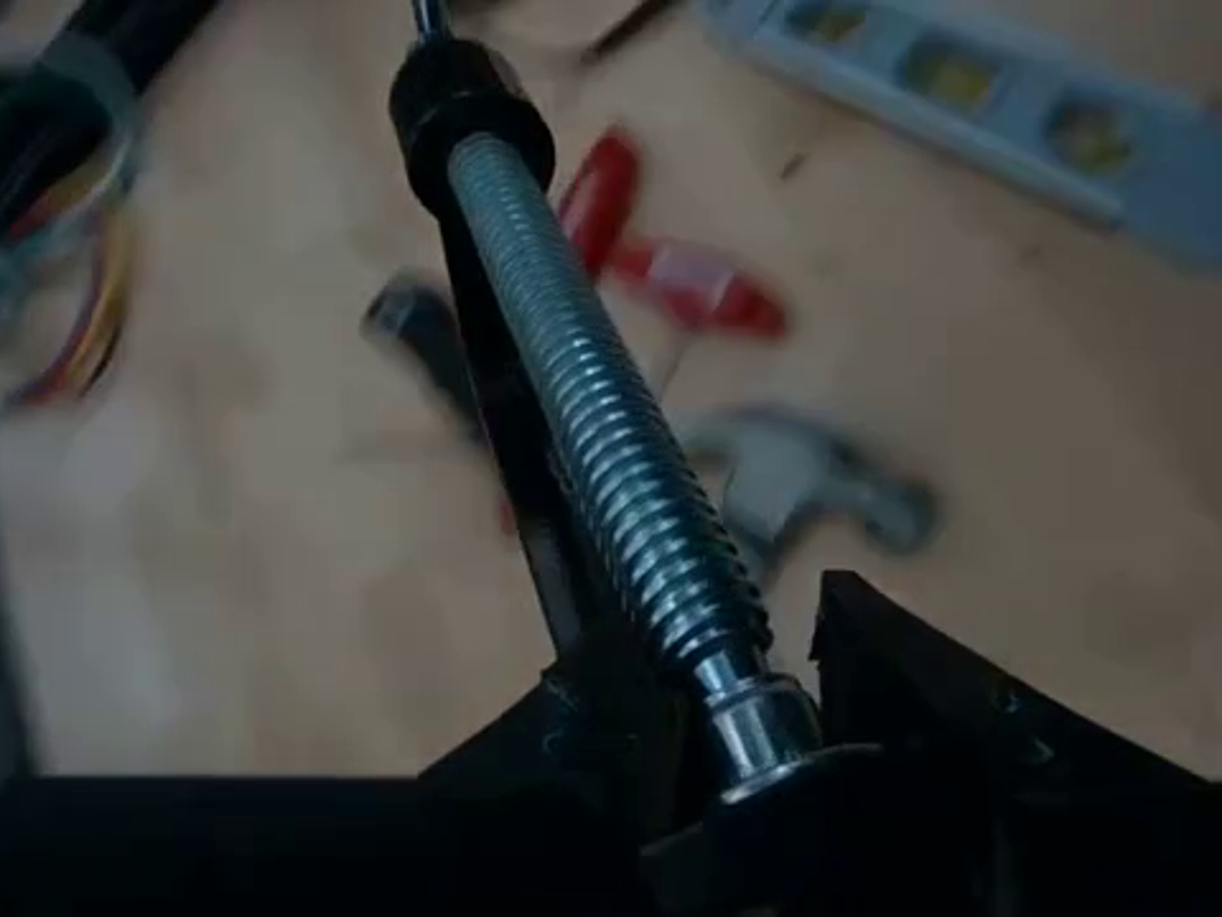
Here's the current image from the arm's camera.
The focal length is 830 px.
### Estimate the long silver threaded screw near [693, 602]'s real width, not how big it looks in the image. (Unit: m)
~0.015 metres

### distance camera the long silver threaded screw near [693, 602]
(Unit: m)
~0.094 metres

